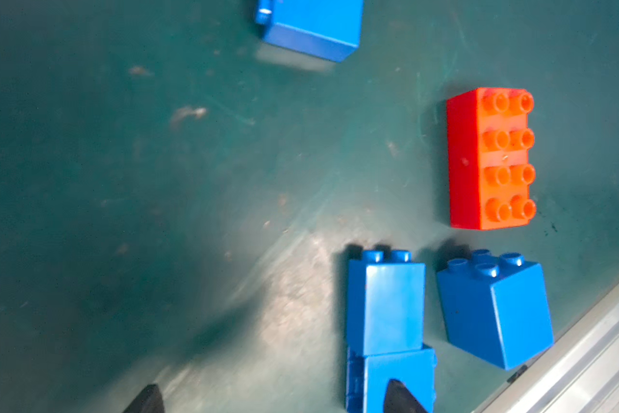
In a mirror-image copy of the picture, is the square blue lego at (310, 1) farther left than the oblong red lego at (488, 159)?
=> no
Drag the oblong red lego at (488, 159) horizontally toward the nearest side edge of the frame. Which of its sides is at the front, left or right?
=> right
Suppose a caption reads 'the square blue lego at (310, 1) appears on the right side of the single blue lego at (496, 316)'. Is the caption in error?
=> yes
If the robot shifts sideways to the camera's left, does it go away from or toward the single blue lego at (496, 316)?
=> away from
